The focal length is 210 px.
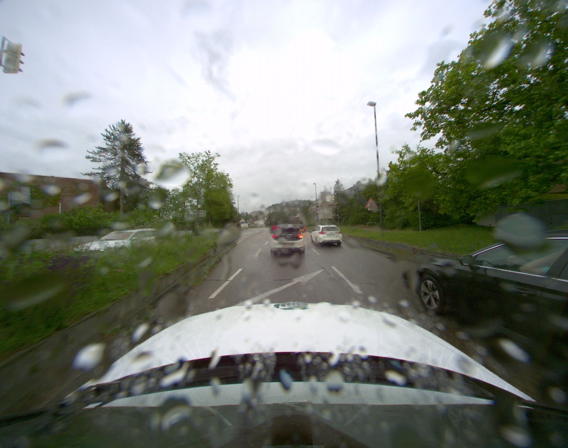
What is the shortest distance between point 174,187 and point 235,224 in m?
20.2

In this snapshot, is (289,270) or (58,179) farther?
(58,179)

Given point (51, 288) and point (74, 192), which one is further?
point (74, 192)

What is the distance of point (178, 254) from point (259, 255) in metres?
4.66

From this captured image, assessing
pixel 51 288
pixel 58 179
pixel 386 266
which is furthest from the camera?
pixel 58 179

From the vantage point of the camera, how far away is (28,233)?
7.80 feet

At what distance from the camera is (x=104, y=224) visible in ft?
58.3

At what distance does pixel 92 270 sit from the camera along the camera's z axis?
3261 millimetres

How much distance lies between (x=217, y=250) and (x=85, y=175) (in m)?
35.3

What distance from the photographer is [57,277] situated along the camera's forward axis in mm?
2281

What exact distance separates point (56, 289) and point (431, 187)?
17.5 metres

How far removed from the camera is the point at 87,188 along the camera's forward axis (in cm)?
3203

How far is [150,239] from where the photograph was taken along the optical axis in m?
7.45

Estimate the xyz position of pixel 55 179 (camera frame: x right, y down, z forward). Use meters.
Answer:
(-33.13, -6.02, 30.29)

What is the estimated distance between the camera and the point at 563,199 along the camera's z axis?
53.3 ft

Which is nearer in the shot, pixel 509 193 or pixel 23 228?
pixel 23 228

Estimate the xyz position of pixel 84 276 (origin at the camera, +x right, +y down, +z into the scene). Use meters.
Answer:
(-2.56, 0.66, 2.67)

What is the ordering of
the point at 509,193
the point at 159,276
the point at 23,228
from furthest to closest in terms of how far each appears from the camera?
the point at 509,193 > the point at 159,276 > the point at 23,228

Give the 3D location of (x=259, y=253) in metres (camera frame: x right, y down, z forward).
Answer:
(-1.49, 1.60, 11.06)

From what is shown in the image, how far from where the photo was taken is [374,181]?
40477mm

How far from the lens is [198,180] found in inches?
1551

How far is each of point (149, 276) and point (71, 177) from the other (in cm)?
4024

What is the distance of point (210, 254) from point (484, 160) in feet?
48.4
